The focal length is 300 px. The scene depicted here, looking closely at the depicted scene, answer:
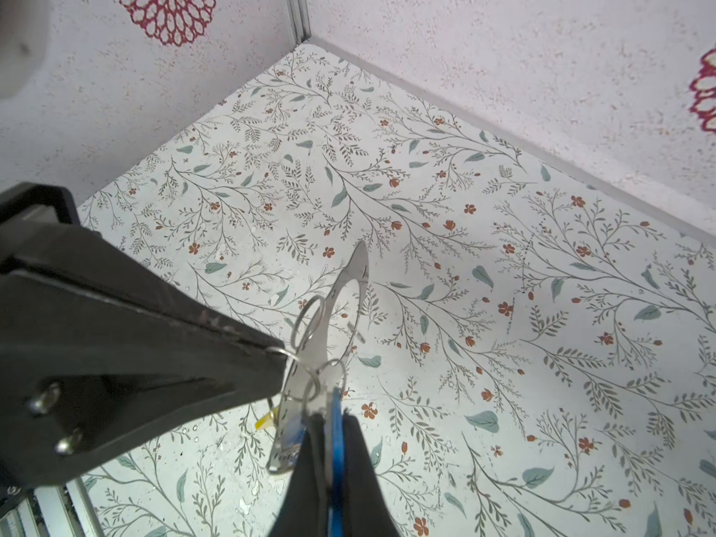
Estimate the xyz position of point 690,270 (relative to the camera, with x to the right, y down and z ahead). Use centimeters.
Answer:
(40.2, 0.1, 39.9)

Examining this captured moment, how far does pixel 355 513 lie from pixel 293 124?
0.58 metres

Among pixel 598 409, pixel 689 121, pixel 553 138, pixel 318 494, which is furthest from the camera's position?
pixel 553 138

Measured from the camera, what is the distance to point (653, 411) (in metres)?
0.34

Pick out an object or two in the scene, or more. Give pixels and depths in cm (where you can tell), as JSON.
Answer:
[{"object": "keyring", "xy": [352, 281]}, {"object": "blue key tag", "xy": [338, 446], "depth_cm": 7.7}]

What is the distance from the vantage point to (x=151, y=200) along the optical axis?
0.48m

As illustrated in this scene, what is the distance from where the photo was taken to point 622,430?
1.082 feet

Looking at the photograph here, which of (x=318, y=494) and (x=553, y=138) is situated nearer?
(x=318, y=494)

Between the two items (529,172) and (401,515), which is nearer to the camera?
(401,515)

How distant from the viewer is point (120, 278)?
83 mm

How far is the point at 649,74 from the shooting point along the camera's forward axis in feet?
1.24

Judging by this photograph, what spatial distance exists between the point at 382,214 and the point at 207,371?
38.6 centimetres

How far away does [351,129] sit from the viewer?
52.6 cm

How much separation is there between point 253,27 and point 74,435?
2.476ft

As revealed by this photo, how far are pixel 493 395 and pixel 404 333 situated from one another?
0.365ft

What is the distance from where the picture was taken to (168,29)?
50.1 centimetres

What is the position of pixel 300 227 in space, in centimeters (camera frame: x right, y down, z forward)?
(-8.7, -5.8, 44.6)

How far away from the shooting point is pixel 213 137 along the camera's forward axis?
0.54 meters
